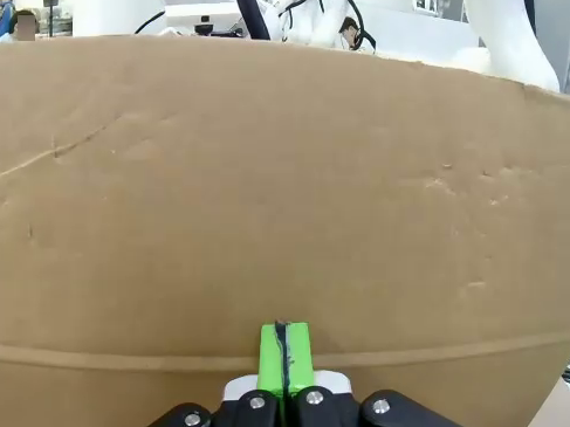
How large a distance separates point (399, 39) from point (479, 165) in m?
2.30

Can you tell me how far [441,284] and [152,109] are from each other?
0.405ft

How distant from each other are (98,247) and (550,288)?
19.4cm

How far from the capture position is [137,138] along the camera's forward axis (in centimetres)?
12.3

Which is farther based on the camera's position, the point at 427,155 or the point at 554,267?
the point at 554,267

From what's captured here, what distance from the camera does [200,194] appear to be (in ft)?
0.43

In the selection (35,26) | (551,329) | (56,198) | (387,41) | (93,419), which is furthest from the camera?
(35,26)

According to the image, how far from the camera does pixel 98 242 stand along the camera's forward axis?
131 millimetres

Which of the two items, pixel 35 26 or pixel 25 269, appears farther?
pixel 35 26

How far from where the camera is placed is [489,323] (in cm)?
17.0

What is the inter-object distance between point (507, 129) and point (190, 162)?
0.11 m

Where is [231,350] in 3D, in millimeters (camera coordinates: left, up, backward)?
(20, -52, -154)

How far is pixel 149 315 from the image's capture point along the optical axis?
5.64 inches

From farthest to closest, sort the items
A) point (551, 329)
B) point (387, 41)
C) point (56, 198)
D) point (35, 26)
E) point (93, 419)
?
point (35, 26)
point (387, 41)
point (551, 329)
point (93, 419)
point (56, 198)

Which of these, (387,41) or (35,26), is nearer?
(387,41)

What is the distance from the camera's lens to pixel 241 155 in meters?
0.13

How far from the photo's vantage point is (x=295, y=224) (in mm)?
140

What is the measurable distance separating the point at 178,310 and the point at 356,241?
0.221ft

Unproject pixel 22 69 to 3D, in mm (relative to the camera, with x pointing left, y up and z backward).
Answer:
(81, 46, -110)

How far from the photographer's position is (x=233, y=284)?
14.4 centimetres

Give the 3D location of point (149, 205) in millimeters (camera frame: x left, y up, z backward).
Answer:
(43, 3, -130)

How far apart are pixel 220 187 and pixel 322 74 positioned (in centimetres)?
4.8

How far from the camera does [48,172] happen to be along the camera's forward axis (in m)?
0.12
